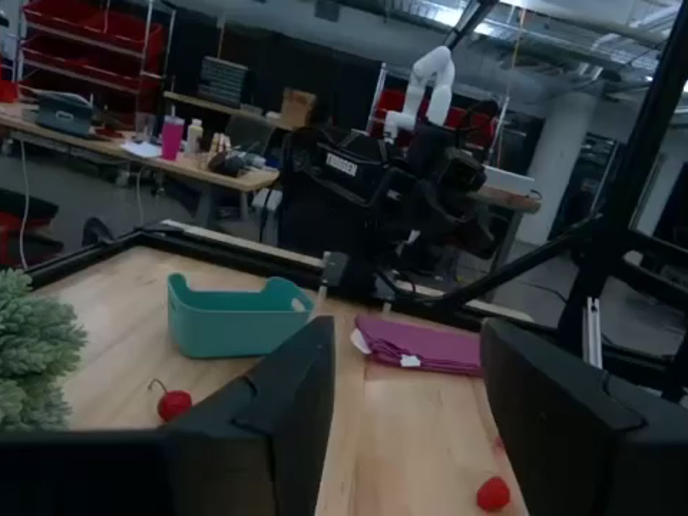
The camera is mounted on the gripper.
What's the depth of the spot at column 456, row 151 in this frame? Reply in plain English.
It's about 0.60m away.
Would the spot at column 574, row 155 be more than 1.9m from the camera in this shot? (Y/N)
Y
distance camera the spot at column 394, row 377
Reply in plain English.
Looks like 0.54m.
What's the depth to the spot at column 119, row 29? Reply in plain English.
The spot at column 119, row 29 sits about 3.61m away.
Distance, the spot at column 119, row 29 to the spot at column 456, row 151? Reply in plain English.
Approximately 3.89m.
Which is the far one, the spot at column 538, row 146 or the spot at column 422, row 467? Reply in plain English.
The spot at column 538, row 146 sits farther back.
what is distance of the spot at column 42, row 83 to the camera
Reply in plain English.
3.56m.
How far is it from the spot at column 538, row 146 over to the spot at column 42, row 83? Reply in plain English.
Somewhere around 4.33m.
